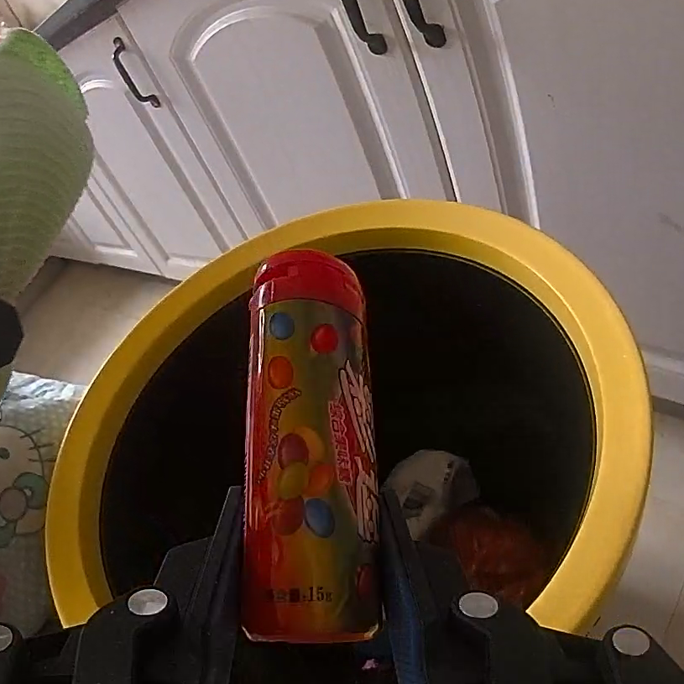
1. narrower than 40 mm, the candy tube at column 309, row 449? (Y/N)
Y
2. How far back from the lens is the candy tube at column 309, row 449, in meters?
0.103 m
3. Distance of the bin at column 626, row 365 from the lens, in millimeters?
155 mm
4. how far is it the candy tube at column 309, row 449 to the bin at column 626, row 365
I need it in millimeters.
123 mm
